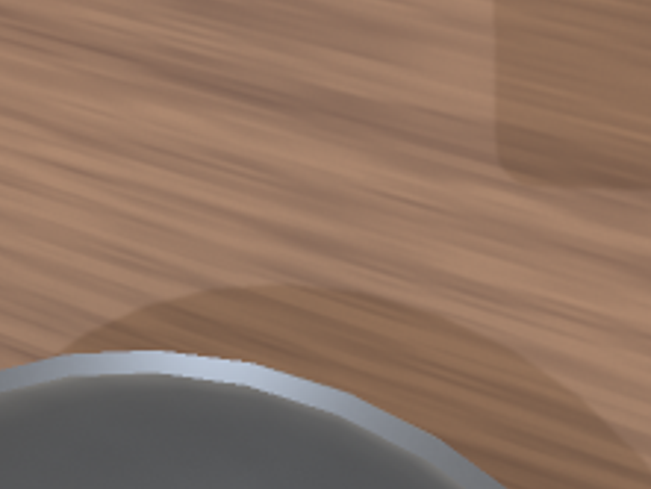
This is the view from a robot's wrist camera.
| d(the surface at (514, 201), the surface at (646, 428)) | 0.042 m |
| est. distance the surface at (240, 284) to the surface at (4, 169) | 0.052 m |
| the surface at (216, 254) to the surface at (575, 301) straight line | 0.061 m |
| the surface at (646, 428) distance from viewpoint | 0.152 m |
| sensor-to-surface at (240, 284) distance | 0.158 m |
| the surface at (514, 201) depth (from camera) | 0.153 m |
| the surface at (575, 301) range from camera | 0.152 m |
